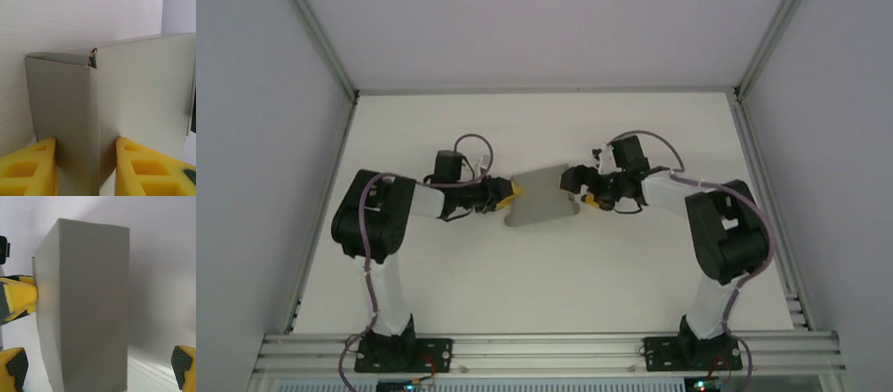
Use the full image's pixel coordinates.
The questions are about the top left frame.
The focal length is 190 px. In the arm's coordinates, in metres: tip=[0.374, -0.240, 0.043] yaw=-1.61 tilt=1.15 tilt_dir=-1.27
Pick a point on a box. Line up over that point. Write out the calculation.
Box: pixel (118, 102)
Spot straight below the gripper: (37, 138)
Gap right in the picture ≈ 0.002 m
Gap up in the picture ≈ 0.025 m
Picture right, in the arm's axes = (cos(yaw), sin(yaw)) = (cos(-1.61), sin(-1.61)) = (-0.039, -0.999)
Picture up, in the arm's axes = (-sin(yaw), cos(yaw)) = (0.999, -0.039)
Move = gap right × picture right + gap up × picture up = 0.002 × (-0.039, -0.999) + 0.025 × (0.999, -0.039) = (0.025, -0.003) m
New position = tip + move = (0.374, -0.240) + (0.025, -0.003) = (0.399, -0.243) m
Distance to move = √(0.025² + (-0.003)²) = 0.025 m
Lined up before moving (within 0.02 m)? 0.025 ≥ 0.02, so no
